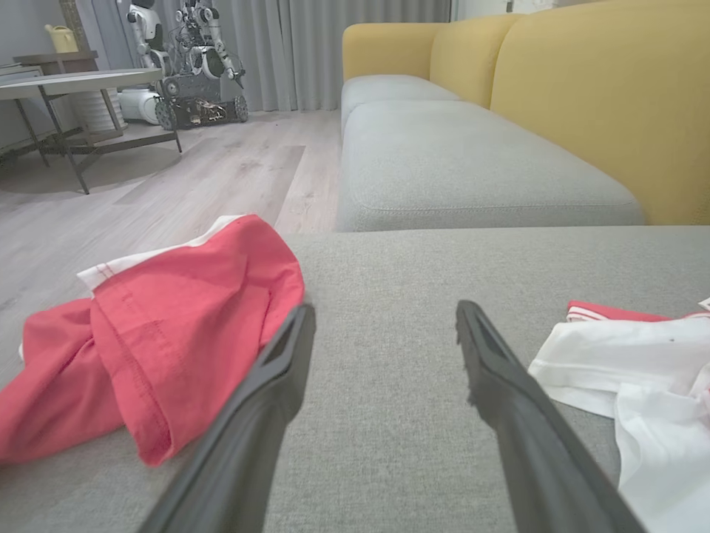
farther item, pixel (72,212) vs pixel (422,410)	Pixel (72,212).
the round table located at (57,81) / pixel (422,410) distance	81.8 inches.
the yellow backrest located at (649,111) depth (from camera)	25.8 inches.
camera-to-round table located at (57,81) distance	62.6 inches.
